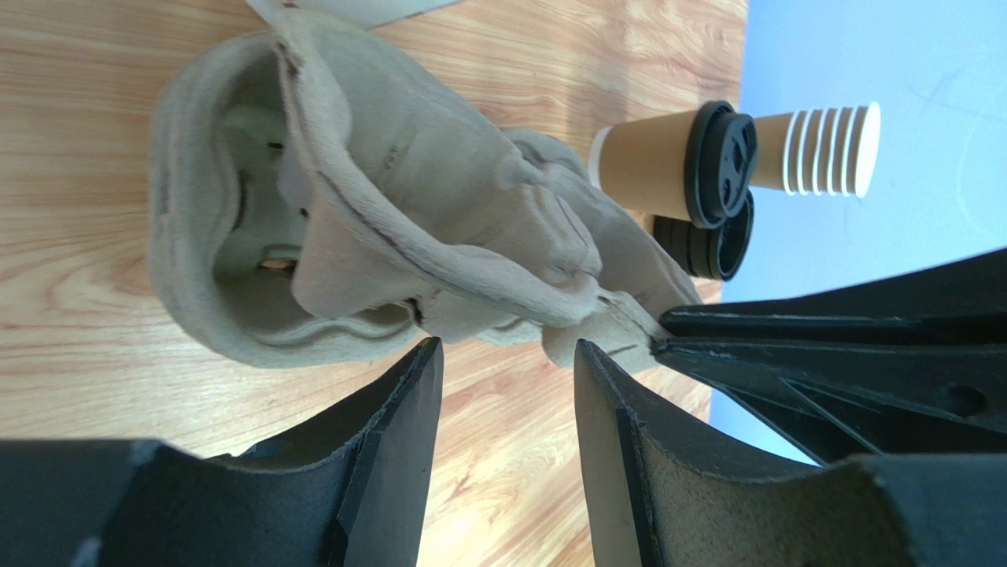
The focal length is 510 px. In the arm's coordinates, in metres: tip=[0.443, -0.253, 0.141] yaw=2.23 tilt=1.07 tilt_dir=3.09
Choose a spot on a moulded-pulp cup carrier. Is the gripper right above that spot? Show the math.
Moulded-pulp cup carrier: at (355, 213)
Where the gripper would land: (383, 323)
Gap right in the image ≈ -0.052 m
Gap up in the image ≈ 0.040 m
Image right, in the arm's axes = (cos(yaw), sin(yaw)) = (cos(2.23), sin(2.23)) = (-0.612, 0.790)
Image up, in the arm's axes = (-sin(yaw), cos(yaw)) = (-0.790, -0.612)
Move = gap right * image right + gap up * image up = -0.052 * (-0.612, 0.790) + 0.040 * (-0.790, -0.612) = (0.000, -0.066) m
Target = tip + move = (0.443, -0.253) + (0.000, -0.066) = (0.443, -0.319) m
Distance to move = sqrt(0.000^2 + (-0.066)^2) = 0.066 m
Lined up (within 0.02 m)? 0.066 >= 0.02, so no
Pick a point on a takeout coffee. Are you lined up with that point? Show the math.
Takeout coffee: at (656, 165)
Where the gripper would land: (383, 323)
Gap right in the image ≈ 0.232 m
Gap up in the image ≈ 0.074 m
Image right, in the arm's axes = (cos(yaw), sin(yaw)) = (cos(2.23), sin(2.23)) = (-0.612, 0.790)
Image up, in the arm's axes = (-sin(yaw), cos(yaw)) = (-0.790, -0.612)
Move = gap right * image right + gap up * image up = 0.232 * (-0.612, 0.790) + 0.074 * (-0.790, -0.612) = (-0.200, 0.138) m
Target = tip + move = (0.443, -0.253) + (-0.200, 0.138) = (0.243, -0.115) m
Distance to move = sqrt((-0.200)^2 + 0.138^2) = 0.243 m
Lined up (within 0.02 m)? 0.243 >= 0.02, so no
